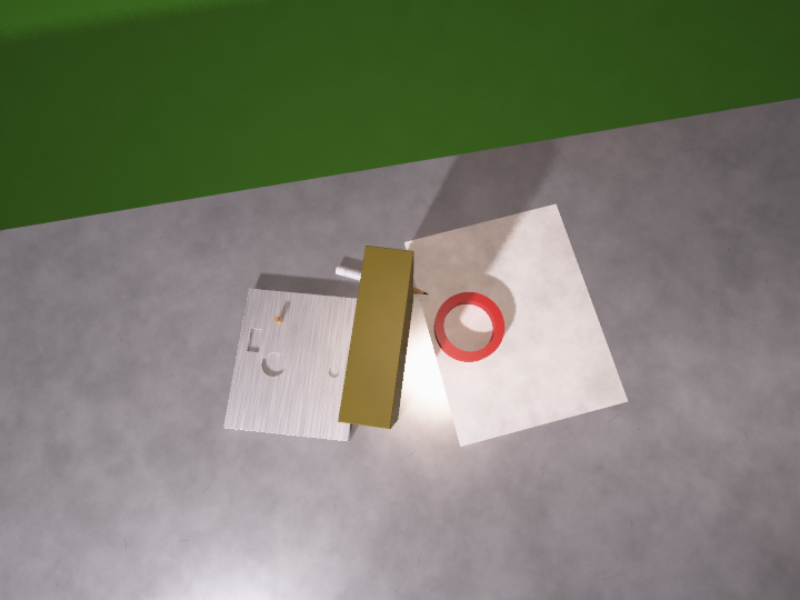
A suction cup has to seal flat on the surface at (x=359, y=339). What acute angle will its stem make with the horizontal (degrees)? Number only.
90
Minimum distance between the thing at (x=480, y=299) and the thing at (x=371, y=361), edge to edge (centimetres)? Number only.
4
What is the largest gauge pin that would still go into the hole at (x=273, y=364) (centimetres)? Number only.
4
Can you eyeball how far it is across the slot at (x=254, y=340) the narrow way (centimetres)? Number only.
2
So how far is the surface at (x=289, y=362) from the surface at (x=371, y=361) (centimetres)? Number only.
27
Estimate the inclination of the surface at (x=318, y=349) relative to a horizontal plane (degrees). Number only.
0
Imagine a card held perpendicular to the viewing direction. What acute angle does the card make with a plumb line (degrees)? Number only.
77
